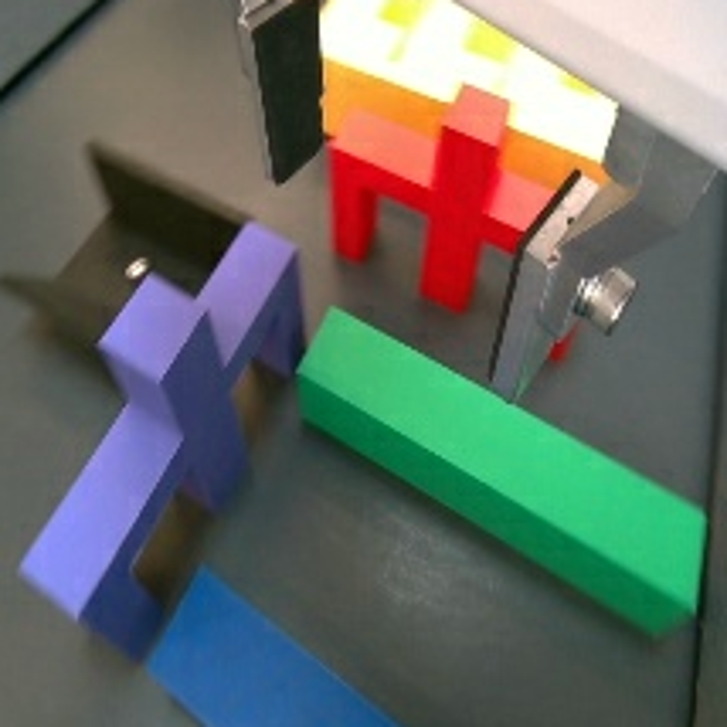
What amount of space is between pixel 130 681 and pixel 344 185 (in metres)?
0.225

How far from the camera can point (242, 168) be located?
0.390 meters

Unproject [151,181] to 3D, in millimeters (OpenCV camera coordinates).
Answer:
(-127, -82, 316)

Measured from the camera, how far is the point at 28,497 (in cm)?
28.0

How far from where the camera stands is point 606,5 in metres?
0.067

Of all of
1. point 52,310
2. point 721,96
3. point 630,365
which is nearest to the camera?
point 721,96

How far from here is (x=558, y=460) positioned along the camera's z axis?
0.255m

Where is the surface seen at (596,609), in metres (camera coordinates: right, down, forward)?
(0.116, 0.092, 0.262)

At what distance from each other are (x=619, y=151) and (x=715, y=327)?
0.972ft

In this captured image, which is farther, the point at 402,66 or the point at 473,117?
the point at 402,66

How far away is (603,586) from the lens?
0.831 feet

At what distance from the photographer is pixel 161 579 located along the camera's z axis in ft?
0.865

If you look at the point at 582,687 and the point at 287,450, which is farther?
the point at 287,450

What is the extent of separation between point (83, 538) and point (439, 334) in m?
0.211

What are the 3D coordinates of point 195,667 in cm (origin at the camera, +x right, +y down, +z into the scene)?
(-6.8, 9.2, 21.3)

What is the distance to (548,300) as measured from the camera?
0.384ft

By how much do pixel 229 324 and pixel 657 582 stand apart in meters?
0.211

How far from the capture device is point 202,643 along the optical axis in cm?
21.7

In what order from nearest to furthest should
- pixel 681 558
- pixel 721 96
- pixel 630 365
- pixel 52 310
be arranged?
pixel 721 96 → pixel 681 558 → pixel 52 310 → pixel 630 365

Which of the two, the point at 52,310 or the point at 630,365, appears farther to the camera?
the point at 630,365

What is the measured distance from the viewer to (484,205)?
280 millimetres

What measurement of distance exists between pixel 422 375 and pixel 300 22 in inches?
6.34
